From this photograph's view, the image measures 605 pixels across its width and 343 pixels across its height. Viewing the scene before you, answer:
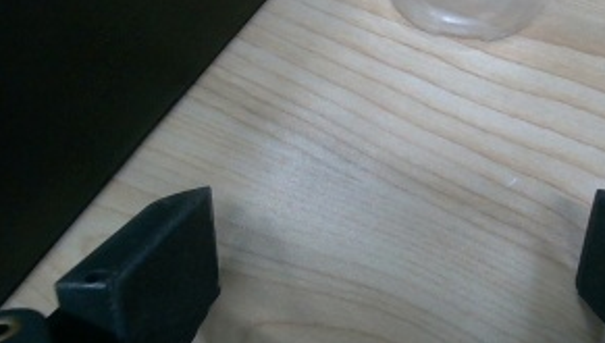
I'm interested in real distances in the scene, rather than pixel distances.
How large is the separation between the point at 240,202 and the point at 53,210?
41 mm

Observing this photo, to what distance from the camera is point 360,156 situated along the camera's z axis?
4.54 inches

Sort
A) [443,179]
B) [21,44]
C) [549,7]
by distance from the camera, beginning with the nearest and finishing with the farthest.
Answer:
[21,44] < [443,179] < [549,7]

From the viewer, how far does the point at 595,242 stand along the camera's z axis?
0.254 feet

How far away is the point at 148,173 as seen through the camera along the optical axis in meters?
0.12

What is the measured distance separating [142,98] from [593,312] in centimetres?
11.5

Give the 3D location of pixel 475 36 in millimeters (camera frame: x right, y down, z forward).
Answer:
(51, -40, 131)

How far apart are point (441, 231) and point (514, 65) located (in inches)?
2.26

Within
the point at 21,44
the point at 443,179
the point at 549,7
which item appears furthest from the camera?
the point at 549,7

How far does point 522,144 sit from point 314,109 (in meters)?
0.06

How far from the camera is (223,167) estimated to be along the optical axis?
11.8 centimetres

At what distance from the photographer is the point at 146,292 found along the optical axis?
0.07 meters

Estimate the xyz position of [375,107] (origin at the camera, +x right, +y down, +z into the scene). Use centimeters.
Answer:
(2.0, -1.7, 12.3)

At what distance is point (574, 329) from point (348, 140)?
6.9 cm

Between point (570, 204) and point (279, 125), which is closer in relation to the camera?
point (570, 204)

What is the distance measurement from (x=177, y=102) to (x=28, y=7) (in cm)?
4.9

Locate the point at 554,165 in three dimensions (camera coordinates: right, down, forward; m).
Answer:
(0.063, -0.002, 0.108)

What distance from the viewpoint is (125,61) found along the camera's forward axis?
0.11 meters

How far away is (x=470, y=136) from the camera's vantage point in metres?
0.12

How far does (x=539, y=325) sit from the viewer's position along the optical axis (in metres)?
0.09

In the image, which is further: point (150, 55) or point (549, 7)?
point (549, 7)

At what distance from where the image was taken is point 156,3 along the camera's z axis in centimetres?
10.9
